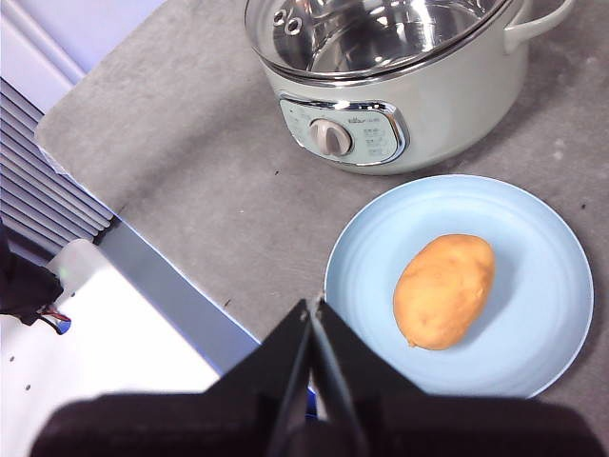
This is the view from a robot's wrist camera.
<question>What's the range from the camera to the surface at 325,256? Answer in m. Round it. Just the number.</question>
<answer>0.42</answer>
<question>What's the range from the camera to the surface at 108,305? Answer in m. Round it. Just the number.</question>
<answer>0.48</answer>
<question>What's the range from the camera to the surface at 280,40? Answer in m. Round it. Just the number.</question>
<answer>0.41</answer>
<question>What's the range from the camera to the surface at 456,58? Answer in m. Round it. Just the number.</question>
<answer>0.31</answer>
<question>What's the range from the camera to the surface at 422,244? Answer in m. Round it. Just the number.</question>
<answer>0.38</answer>
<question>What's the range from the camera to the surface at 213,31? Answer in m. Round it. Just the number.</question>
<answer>0.69</answer>
